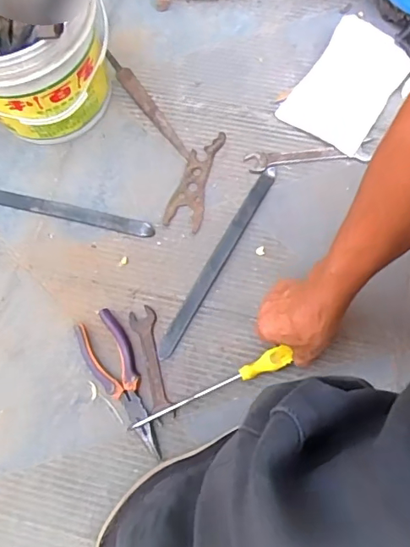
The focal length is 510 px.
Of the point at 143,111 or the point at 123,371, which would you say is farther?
the point at 143,111

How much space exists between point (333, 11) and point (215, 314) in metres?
0.51

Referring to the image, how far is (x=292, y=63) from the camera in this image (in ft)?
2.47

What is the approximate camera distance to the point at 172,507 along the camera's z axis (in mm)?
357

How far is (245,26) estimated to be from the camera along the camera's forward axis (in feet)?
2.55

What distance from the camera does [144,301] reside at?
65.1 cm

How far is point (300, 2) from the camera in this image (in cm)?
78.2

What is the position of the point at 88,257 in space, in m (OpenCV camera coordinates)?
(-0.153, -0.021, 0.670)

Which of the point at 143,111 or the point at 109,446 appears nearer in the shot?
the point at 109,446

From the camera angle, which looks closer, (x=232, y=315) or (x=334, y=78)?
(x=232, y=315)

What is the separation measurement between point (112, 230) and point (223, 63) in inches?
12.16

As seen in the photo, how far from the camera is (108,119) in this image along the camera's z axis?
0.73 meters

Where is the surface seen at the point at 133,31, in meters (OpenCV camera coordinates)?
(-0.109, -0.370, 0.775)

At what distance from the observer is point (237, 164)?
0.70 m

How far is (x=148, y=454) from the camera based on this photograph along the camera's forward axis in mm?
593

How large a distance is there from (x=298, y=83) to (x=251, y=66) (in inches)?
3.05

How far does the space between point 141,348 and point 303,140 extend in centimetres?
36.3

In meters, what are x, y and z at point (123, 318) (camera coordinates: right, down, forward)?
(-0.102, 0.057, 0.644)

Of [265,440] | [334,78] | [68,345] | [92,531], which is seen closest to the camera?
[265,440]

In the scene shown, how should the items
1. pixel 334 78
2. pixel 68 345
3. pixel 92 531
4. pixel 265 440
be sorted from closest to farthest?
pixel 265 440, pixel 92 531, pixel 68 345, pixel 334 78

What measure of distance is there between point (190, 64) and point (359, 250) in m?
0.48

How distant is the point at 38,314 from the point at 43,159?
0.22m

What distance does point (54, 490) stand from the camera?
0.58 meters
